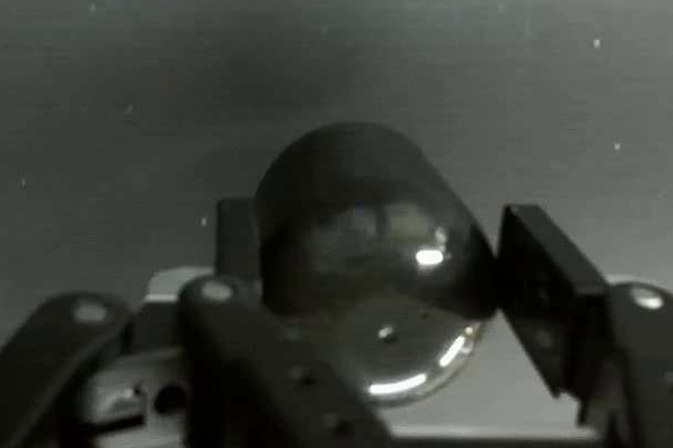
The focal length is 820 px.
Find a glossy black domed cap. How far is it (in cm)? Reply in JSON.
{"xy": [376, 254], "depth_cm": 16.3}
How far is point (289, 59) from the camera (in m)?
0.223
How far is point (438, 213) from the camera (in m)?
0.168
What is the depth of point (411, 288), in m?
0.162
